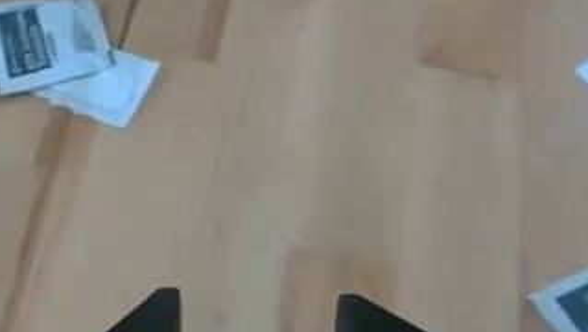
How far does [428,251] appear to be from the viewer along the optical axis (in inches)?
9.24

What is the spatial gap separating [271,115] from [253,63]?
2.8 cm

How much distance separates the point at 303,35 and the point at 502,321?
0.146 metres

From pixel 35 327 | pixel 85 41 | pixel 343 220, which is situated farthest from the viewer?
pixel 85 41

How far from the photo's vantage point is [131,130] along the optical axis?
9.84 inches

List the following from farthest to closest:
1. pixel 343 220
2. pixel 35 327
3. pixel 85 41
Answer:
pixel 85 41 > pixel 343 220 > pixel 35 327

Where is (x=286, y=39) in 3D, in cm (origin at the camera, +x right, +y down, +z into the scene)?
(-0.4, -5.7, 27.7)

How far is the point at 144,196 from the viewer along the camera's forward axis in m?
0.236

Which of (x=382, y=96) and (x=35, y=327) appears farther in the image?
(x=382, y=96)

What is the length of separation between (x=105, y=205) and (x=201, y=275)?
0.161ft

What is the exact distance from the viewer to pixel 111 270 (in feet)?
0.724

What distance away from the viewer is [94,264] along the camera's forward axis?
221 mm

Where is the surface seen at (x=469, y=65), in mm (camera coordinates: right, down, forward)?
(75, -43, 276)

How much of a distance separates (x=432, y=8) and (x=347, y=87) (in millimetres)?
60

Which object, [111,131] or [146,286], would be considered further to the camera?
[111,131]

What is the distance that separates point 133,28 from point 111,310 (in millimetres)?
132

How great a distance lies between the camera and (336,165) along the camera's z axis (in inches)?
9.80

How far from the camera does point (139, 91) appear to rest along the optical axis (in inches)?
10.15

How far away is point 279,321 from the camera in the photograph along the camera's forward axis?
21.7 centimetres

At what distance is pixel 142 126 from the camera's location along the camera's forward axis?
251mm

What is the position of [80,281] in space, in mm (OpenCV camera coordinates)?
(-82, 44, 218)

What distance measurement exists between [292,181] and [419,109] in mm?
64
